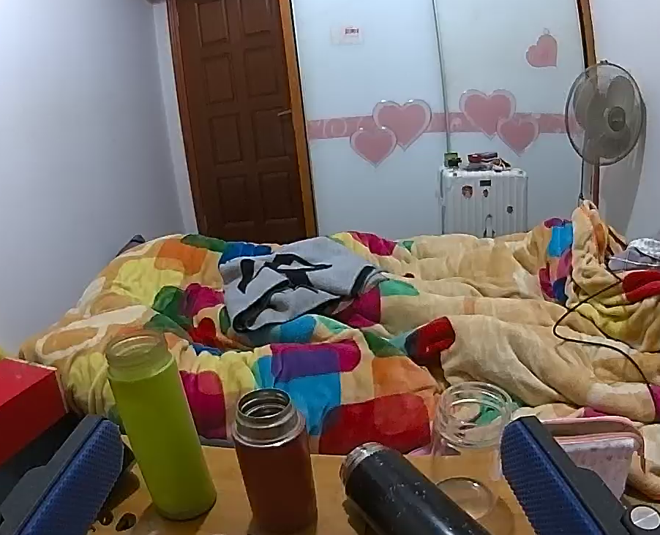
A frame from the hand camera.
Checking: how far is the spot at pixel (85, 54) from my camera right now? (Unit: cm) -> 188.9 centimetres.
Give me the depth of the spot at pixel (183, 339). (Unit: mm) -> 792 millimetres.
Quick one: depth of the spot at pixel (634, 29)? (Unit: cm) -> 141.1 centimetres.
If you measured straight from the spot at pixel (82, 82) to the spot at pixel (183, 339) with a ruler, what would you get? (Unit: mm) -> 1813 millimetres.
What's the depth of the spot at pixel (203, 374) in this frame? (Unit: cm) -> 68.0 centimetres.
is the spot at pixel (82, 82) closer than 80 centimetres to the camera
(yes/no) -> No.
